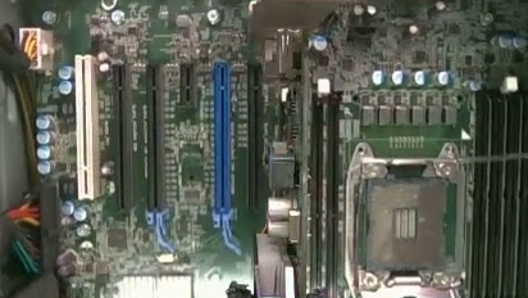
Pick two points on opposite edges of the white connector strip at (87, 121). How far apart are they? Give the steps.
Physical size ≈ 8.5 cm
Opposite edges: (86, 55), (89, 199)
Size in the image = √((89 - 86)² + (199 - 55)²) = 144 px
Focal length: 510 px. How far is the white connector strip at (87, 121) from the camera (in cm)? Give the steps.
Depth = focal length × physical size / size in the image = 510 × 8.5 / 144 = 30.1 cm
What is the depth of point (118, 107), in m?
0.306
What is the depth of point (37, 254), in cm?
29.4
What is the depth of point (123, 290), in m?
0.317
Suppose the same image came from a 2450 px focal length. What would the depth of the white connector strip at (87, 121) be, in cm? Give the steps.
Depth = focal length × physical size / size in the image = 2450 × 8.5 / 144 = 144.6 cm
